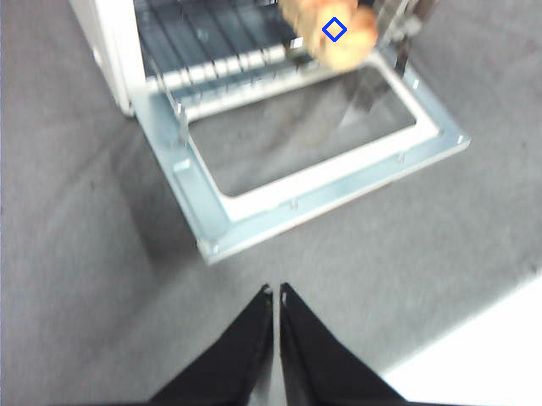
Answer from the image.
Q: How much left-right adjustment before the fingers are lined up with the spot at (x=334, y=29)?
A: 1.9 inches right, more or less.
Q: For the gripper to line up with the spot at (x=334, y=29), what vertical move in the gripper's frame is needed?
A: Around 3.7 inches up, I think.
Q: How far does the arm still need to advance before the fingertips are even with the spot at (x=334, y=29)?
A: I'd say 9.2 inches.
